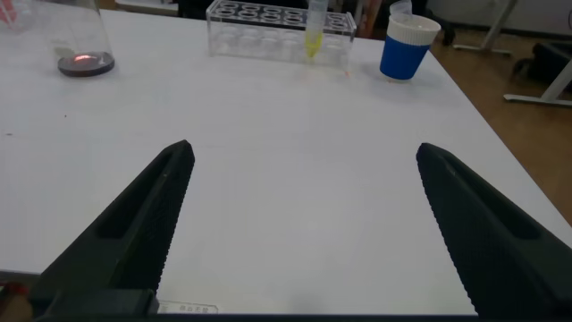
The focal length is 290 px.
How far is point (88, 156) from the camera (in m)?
0.304
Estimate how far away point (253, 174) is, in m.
0.308
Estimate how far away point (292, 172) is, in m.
0.316
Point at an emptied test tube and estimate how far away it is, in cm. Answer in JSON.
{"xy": [316, 18], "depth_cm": 45.2}
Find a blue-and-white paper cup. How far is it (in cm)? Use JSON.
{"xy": [412, 29], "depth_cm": 42.4}
